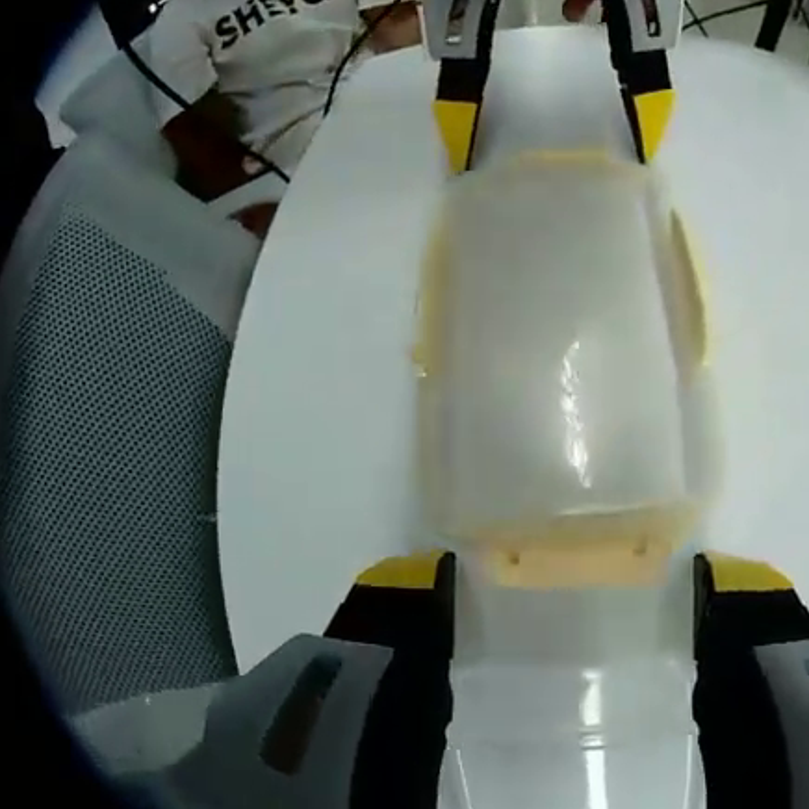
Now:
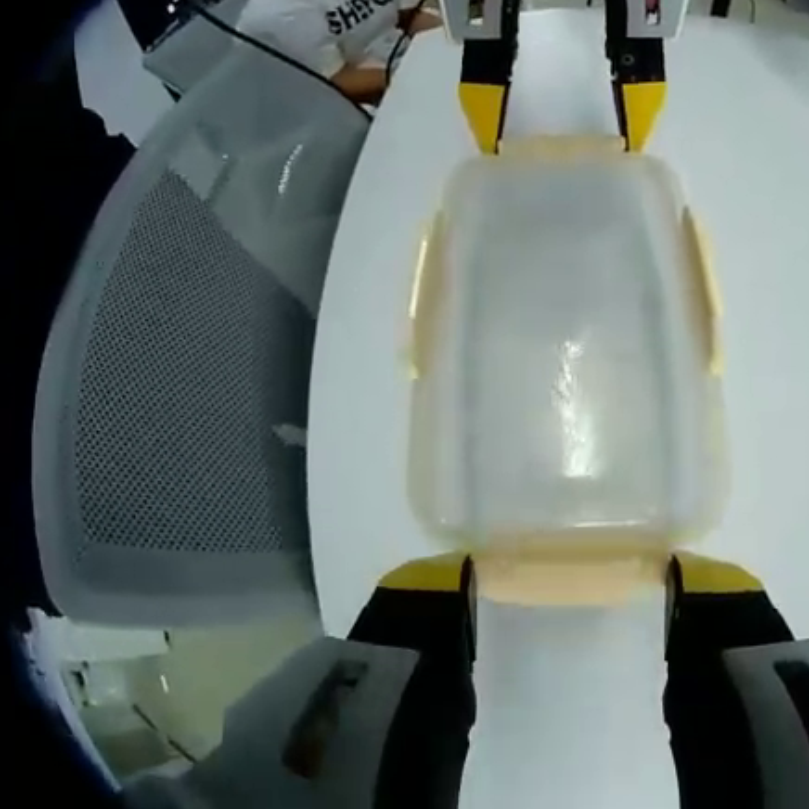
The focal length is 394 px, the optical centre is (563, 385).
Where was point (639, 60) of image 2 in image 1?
moved
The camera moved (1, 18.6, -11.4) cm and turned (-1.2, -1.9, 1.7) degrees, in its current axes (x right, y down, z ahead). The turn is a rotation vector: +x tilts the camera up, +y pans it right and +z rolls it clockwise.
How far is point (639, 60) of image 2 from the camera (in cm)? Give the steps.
In image 1: it moved, so can't triangulate
Estimated depth: about 12.3 cm
